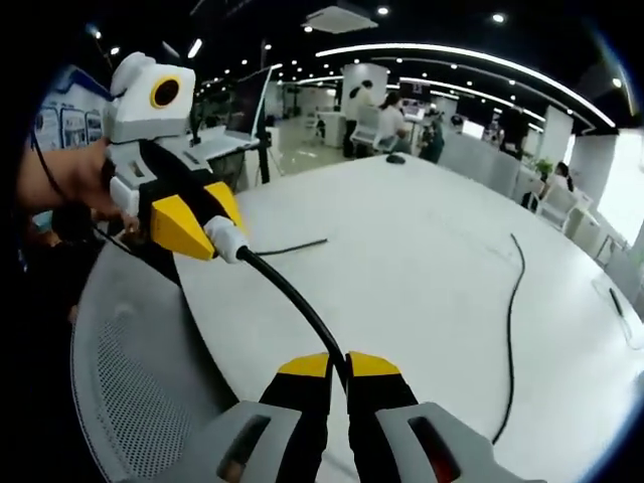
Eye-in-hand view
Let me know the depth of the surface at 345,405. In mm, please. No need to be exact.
194

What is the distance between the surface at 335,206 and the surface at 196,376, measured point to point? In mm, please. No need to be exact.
477

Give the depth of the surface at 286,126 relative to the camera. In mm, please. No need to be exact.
4588

